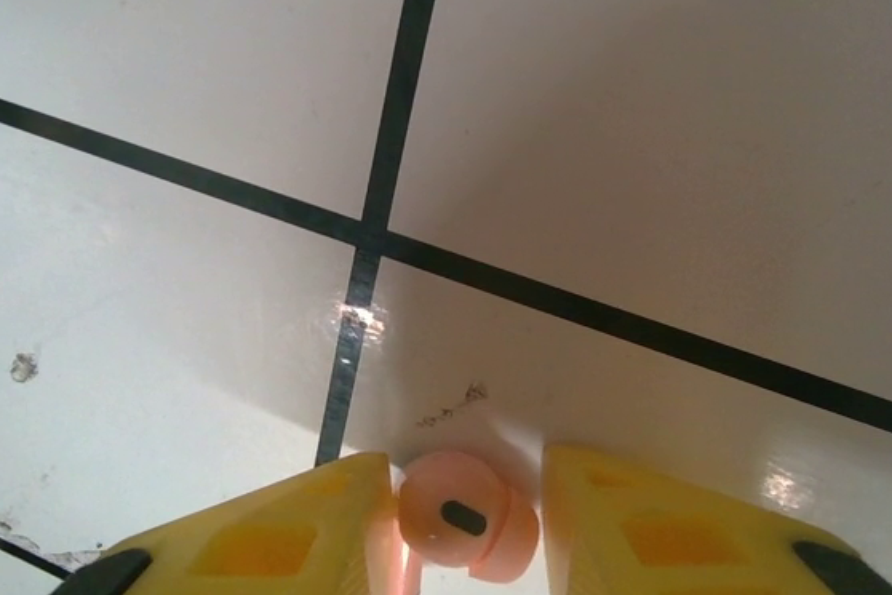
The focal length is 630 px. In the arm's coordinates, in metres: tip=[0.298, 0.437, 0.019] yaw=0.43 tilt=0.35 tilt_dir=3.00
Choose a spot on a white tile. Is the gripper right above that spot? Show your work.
White tile: pixel (200, 11)
Going straight down, the gripper lands at: (464, 482)
Error right in the picture ~ -0.035 m
Error up in the picture ~ 0.067 m
Picture right, in the arm's axes = (cos(yaw), sin(yaw)) = (cos(0.43), sin(0.43)) = (0.909, 0.417)
Picture up, in the arm's axes = (-sin(yaw), cos(yaw)) = (-0.417, 0.909)
Move = error right * picture right + error up * picture up = -0.035 * (0.909, 0.417) + 0.067 * (-0.417, 0.909) = (-0.060, 0.046) m
Target = tip + move = (0.298, 0.437) + (-0.060, 0.046) = (0.238, 0.483) m
Distance to move = sqrt((-0.060)**2 + 0.046**2) = 0.076 m
Lined up (within 0.02 m)? 0.076 >= 0.02, so no
